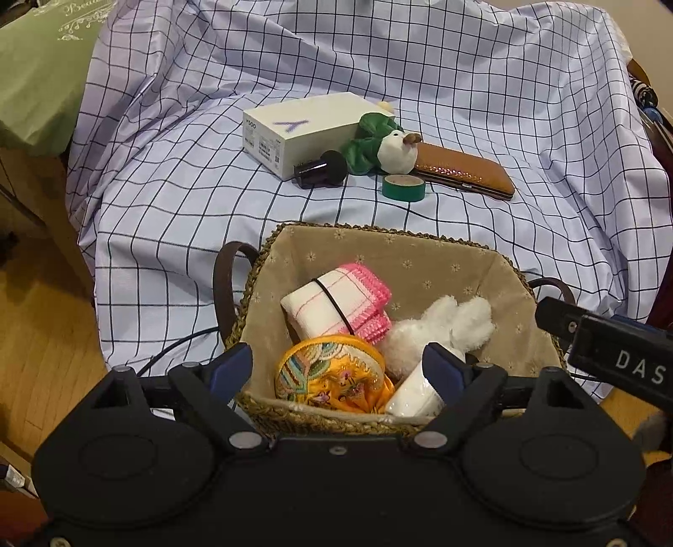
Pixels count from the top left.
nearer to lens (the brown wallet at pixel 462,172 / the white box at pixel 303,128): The white box.
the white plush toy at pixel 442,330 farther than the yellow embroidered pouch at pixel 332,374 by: 54 mm.
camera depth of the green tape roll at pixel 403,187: 311 mm.
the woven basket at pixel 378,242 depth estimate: 289 mm.
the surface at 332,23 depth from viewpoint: 431 mm.
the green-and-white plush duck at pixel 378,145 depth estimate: 335 mm.
